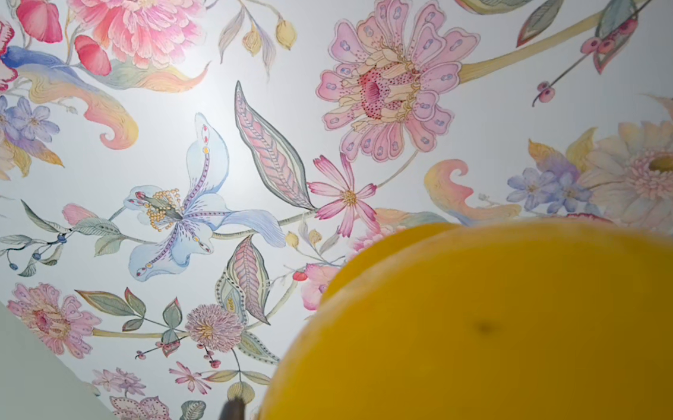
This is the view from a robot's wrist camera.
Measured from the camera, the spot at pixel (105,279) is 21 inches away.
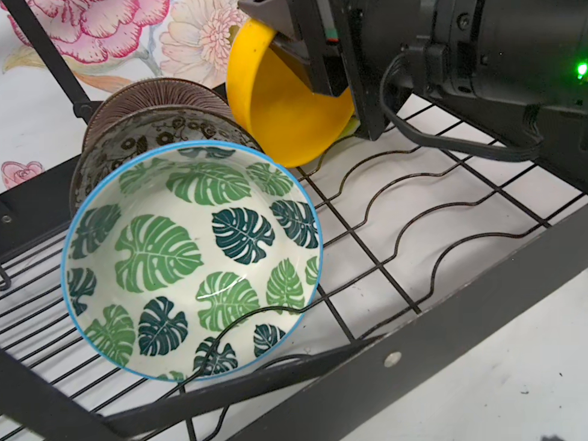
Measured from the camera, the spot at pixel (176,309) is 9 inches away.
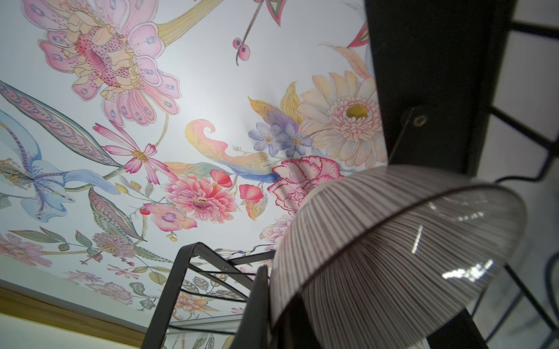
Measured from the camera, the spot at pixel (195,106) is 9 inches away.
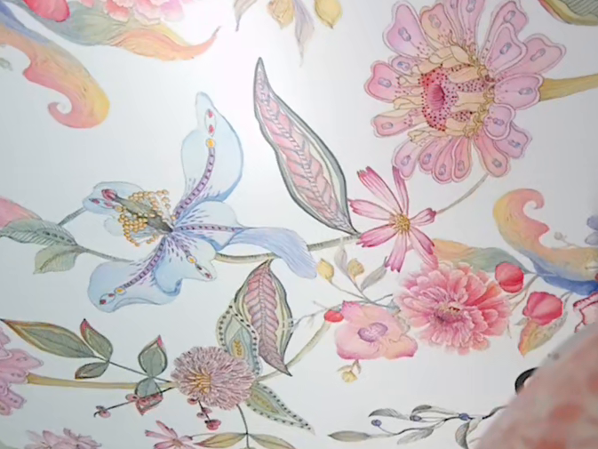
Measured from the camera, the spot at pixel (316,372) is 26 inches away.
